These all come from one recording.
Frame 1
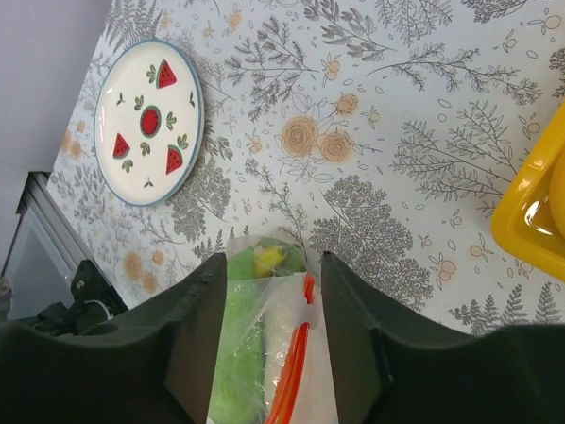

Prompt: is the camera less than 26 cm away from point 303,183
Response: No

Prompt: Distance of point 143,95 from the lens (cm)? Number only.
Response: 47.5

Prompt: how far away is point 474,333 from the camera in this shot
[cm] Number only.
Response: 28.7

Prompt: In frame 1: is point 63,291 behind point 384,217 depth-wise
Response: Yes

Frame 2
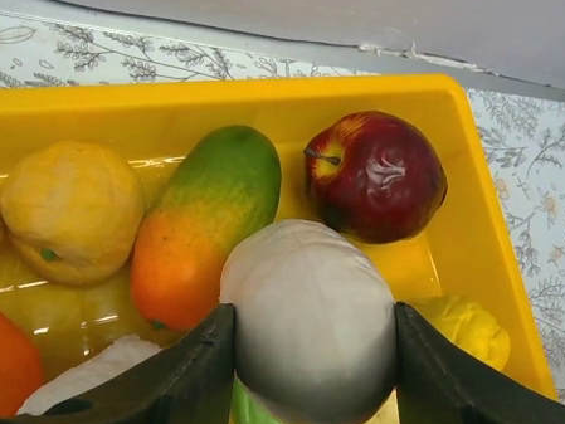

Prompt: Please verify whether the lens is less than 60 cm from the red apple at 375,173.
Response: Yes

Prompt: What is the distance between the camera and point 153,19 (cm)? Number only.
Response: 33.1

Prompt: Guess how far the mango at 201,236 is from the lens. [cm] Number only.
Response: 22.0

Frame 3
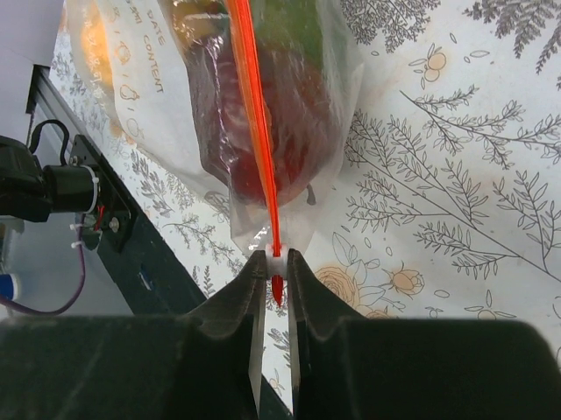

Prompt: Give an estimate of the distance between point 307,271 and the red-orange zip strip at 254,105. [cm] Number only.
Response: 6.2

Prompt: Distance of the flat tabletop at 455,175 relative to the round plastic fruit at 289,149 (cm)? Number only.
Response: 10.9

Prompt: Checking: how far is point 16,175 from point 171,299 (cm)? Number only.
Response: 21.1

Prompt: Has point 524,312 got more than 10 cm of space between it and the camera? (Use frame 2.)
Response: Yes

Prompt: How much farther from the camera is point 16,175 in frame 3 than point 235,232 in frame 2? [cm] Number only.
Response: 13.3

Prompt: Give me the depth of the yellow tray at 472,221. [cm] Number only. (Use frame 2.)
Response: 31.0

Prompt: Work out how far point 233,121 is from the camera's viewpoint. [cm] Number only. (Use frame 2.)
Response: 26.6

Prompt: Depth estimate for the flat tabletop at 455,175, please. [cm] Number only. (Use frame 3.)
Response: 19.7

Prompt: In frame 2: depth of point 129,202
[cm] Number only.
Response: 22.2

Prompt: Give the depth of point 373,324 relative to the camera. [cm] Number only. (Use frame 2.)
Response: 12.6

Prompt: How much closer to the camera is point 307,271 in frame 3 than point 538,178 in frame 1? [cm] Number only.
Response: 9.7

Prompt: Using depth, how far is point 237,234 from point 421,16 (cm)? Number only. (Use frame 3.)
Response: 17.0

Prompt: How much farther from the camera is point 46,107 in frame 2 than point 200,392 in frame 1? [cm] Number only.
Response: 11.2

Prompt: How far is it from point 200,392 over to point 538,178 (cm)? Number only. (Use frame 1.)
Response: 21.3

